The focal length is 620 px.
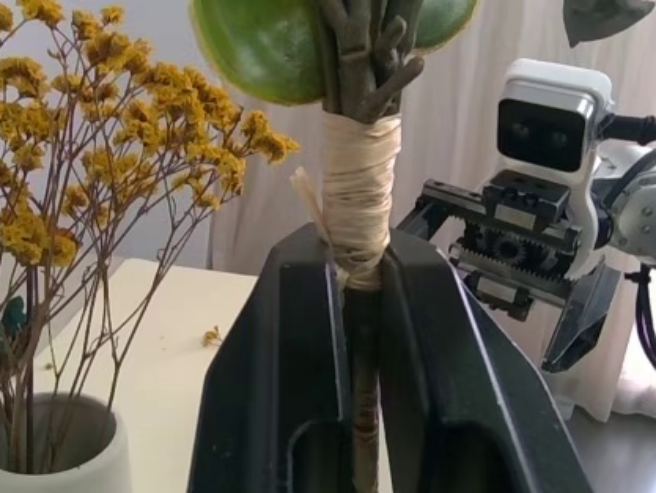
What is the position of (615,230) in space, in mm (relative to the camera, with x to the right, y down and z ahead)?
(164, -9, 363)

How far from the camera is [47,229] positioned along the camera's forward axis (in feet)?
0.712

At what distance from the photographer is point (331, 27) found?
0.251 feet

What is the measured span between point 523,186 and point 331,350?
0.247 m

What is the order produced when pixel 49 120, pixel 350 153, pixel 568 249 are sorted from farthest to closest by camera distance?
pixel 568 249, pixel 49 120, pixel 350 153

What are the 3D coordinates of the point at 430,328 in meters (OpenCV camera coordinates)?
(0.012, 0.009, 0.073)

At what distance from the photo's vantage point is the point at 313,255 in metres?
0.086

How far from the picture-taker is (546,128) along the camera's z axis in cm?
28.3

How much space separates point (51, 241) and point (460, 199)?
7.36 inches

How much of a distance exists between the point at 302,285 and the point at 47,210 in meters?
0.169

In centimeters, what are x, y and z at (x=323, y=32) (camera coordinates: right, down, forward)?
(-0.1, -2.7, 7.7)

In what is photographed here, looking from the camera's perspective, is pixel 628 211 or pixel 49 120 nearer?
pixel 49 120

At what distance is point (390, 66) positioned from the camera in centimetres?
7.8

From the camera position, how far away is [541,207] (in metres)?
0.288

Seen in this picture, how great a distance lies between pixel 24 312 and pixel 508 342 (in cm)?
21.0

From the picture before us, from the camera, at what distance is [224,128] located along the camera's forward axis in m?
0.232

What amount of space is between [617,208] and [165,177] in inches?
10.12

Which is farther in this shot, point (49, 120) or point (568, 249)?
point (568, 249)

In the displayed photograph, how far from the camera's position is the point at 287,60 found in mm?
79

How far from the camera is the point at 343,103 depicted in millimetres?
80

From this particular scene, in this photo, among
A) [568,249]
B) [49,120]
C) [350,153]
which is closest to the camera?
[350,153]

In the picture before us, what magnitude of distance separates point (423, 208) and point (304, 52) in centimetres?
23.1
